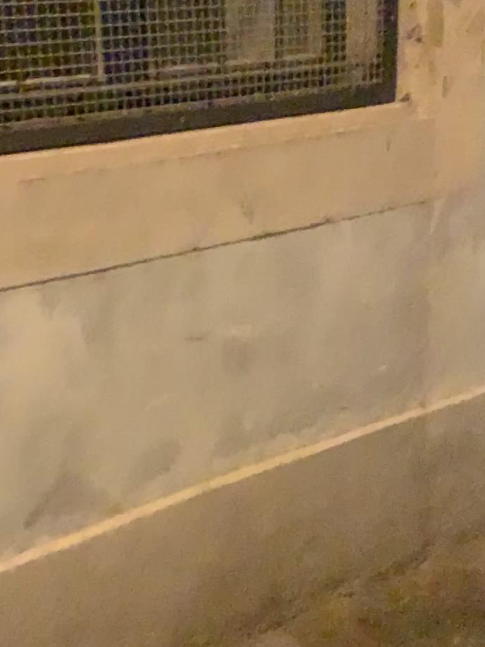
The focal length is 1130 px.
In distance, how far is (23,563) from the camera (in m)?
1.77

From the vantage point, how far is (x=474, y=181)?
233 cm

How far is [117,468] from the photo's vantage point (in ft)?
6.16

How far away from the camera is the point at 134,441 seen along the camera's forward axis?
189cm

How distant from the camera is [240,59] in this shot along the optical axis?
201 centimetres

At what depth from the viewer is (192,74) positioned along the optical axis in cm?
196

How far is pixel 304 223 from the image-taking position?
2036 millimetres

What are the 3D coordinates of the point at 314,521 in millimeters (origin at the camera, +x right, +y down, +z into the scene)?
(140, 385, 2196)

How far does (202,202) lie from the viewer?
6.15 ft

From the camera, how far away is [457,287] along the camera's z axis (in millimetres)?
2368
